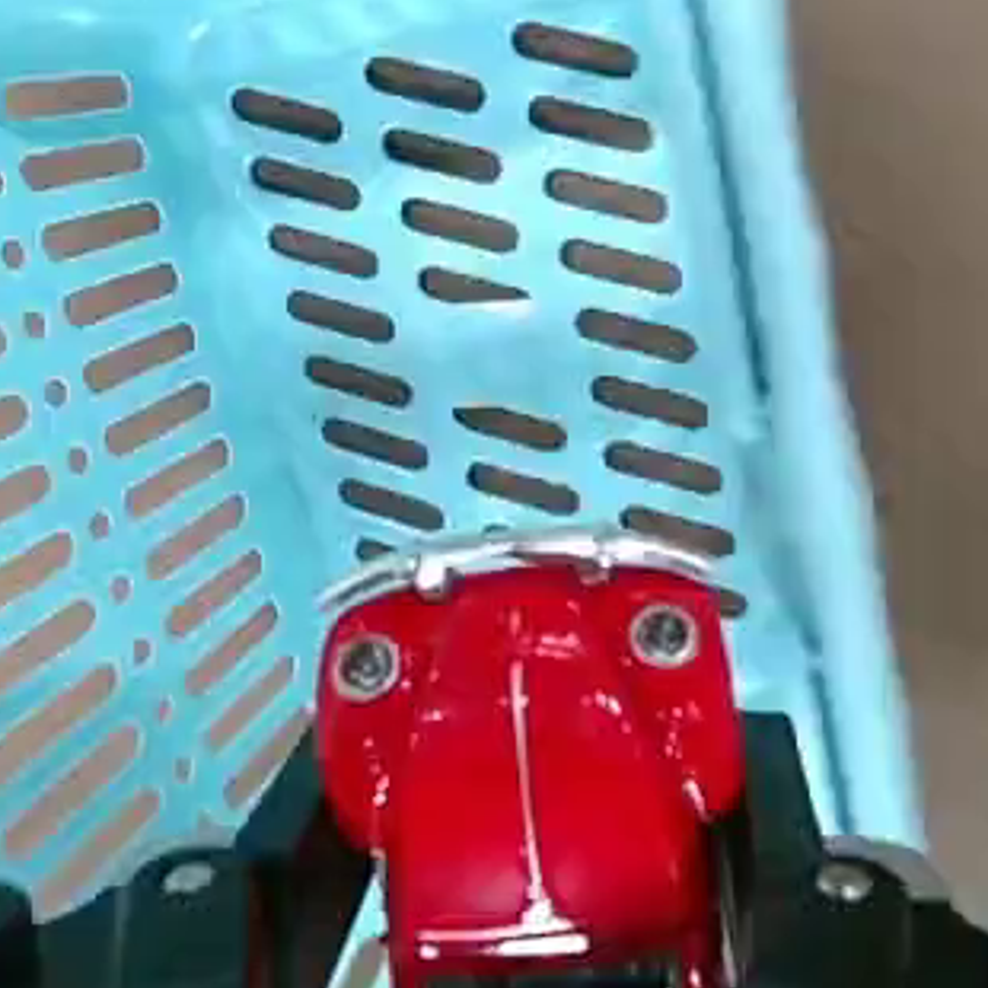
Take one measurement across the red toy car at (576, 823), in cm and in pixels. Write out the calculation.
Actual size ≈ 3.6 cm
Edges: (342, 823), (709, 823)
Size in pixels = 709 − 342 = 367 px
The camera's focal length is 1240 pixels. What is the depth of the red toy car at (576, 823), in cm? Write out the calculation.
Distance = focal length × actual size / size in pixels = 1240 × 3.6 / 367 = 12.2 cm
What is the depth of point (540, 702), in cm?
12.2
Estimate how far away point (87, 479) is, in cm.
33.1
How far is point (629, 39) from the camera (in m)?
0.353
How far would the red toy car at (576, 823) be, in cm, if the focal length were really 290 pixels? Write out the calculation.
Distance = focal length × actual size / size in pixels = 290 × 3.6 / 367 = 2.8 cm
